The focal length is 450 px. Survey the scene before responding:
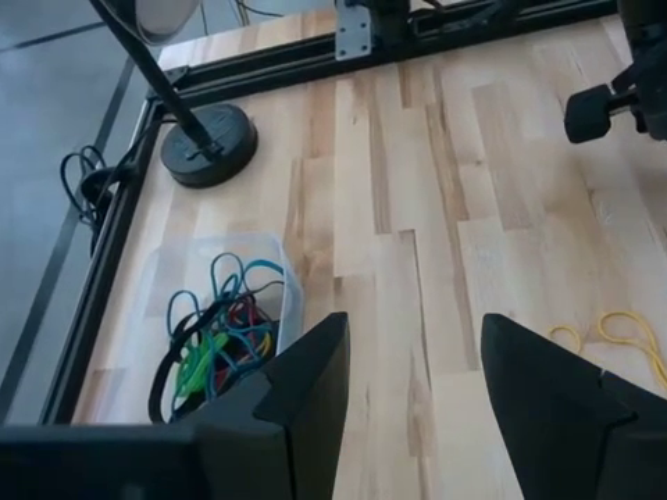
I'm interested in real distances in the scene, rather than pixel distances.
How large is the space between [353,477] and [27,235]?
85.78 inches

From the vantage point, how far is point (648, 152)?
1.397 ft

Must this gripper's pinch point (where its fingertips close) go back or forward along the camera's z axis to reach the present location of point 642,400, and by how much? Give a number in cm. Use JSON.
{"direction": "back", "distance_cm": 4.7}

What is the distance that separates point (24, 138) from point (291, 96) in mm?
2420

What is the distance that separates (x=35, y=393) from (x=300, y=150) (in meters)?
1.551

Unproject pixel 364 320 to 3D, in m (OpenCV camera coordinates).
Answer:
(0.031, 0.067, 0.429)

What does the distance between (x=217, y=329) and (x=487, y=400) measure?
0.821ft

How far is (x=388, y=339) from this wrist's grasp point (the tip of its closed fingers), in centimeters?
31.2

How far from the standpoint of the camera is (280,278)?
473mm

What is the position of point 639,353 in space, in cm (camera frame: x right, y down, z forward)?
(24.7, 8.3, 33.8)

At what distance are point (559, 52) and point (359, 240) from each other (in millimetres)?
350

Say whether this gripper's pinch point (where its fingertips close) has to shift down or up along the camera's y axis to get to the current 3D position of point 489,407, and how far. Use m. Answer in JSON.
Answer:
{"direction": "down", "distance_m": 0.108}

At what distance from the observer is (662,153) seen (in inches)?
16.53

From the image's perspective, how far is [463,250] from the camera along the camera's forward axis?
43.5 centimetres

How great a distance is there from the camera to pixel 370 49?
0.607 metres

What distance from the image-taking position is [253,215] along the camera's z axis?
0.542m

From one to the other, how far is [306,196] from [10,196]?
7.461ft

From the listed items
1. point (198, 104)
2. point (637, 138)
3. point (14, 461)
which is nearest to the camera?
point (14, 461)

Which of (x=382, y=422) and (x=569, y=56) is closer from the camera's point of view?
(x=382, y=422)

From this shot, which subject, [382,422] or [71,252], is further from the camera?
[71,252]

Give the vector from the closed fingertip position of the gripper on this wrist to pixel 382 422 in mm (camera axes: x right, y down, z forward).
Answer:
(21, 126, 267)

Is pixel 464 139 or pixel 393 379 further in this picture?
pixel 464 139

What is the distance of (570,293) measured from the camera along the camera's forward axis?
0.380m

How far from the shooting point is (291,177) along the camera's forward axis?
0.557 m

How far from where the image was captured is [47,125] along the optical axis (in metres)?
2.473

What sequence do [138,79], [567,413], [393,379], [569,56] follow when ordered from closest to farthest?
[567,413], [393,379], [569,56], [138,79]

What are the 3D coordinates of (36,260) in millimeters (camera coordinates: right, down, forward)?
(-1219, 44, 1968)
